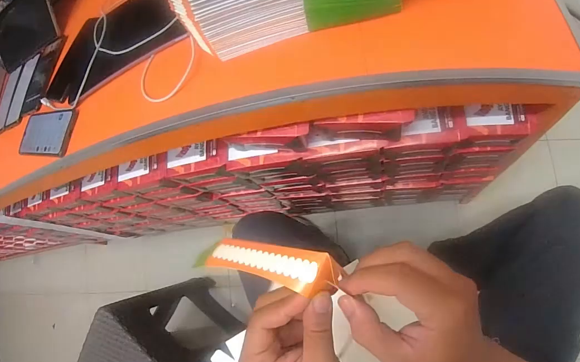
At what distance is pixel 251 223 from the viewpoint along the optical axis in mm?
663

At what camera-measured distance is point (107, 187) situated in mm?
601

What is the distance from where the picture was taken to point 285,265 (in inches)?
9.96

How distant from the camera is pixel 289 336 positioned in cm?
27.7

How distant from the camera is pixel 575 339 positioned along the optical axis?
346 millimetres

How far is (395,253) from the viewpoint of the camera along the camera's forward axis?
23.4cm
